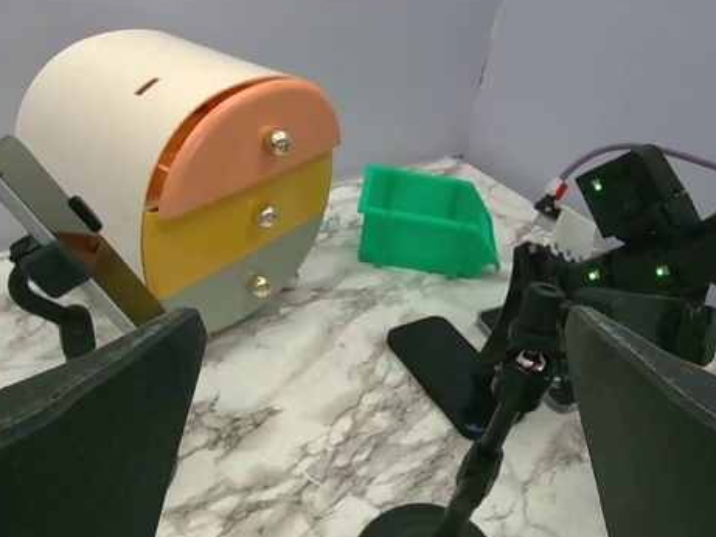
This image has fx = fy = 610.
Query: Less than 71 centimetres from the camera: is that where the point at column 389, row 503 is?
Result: Yep
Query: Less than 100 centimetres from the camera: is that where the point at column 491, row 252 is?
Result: Yep
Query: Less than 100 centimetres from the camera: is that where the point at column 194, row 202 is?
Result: Yep
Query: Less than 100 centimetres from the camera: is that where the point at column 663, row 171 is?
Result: Yep
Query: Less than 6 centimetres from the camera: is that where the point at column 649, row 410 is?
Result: Nope
